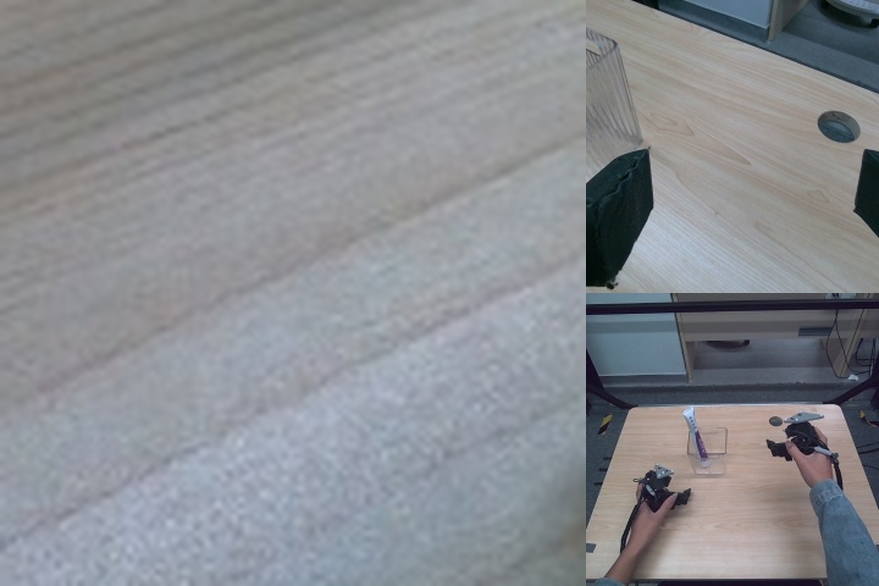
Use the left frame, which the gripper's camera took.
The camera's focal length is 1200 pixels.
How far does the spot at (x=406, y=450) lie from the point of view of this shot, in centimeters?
11.3 cm.
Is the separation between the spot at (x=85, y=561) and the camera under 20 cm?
Yes.
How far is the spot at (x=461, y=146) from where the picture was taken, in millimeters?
129 mm.
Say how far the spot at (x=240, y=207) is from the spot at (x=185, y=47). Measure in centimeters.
1.9 cm.
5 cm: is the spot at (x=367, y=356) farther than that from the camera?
Yes.
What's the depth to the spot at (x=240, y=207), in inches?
4.7 in.
